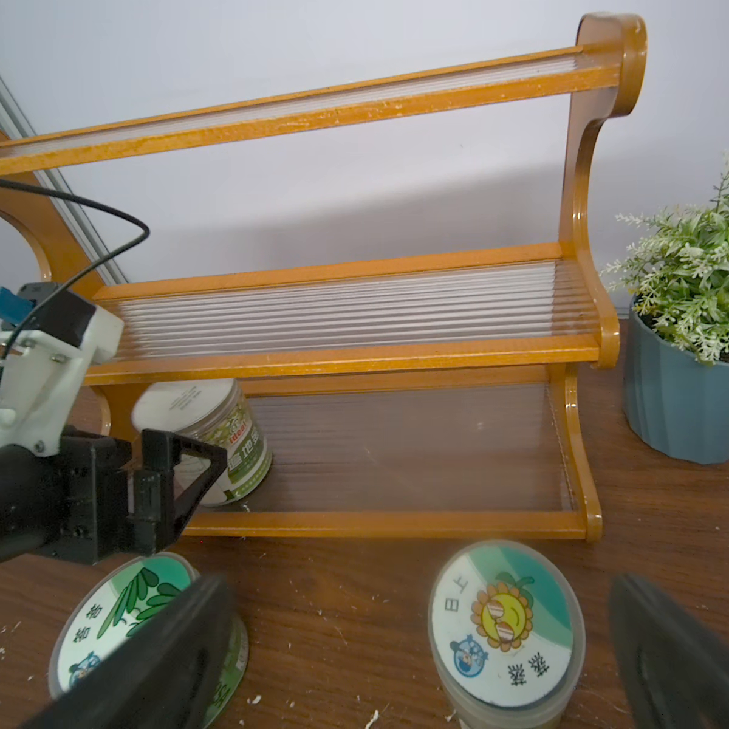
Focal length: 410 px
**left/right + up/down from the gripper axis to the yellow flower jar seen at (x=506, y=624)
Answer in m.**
right by 0.056 and down by 0.131

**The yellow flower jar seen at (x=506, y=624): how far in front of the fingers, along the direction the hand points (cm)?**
8.0

